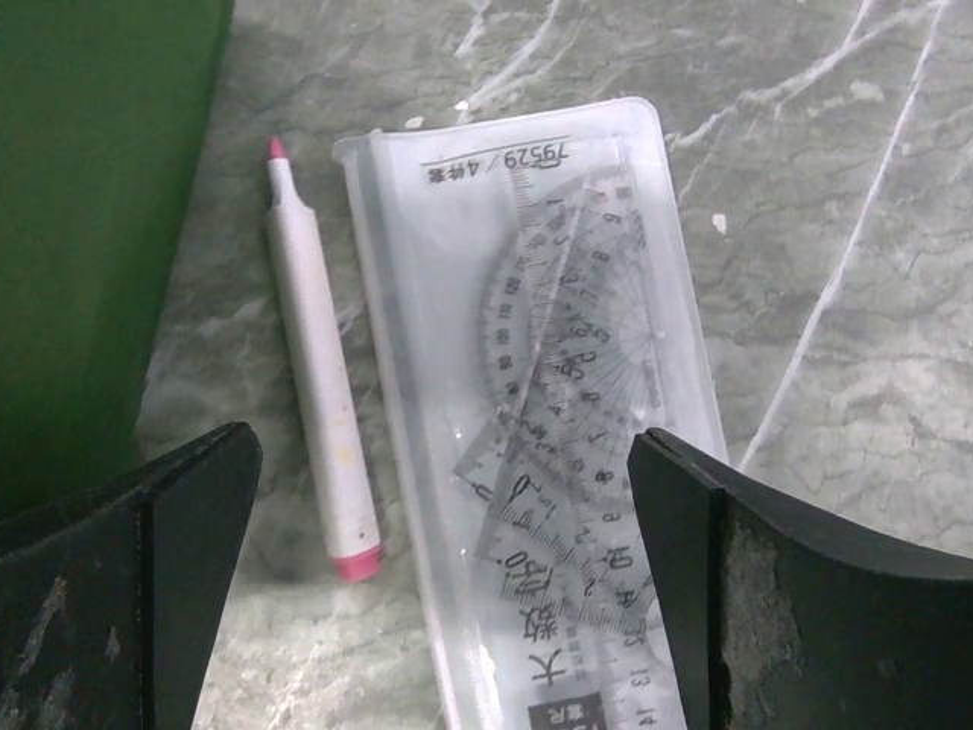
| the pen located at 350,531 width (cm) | 1.3 |
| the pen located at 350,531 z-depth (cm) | 16.0 |
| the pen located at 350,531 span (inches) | 4.5 |
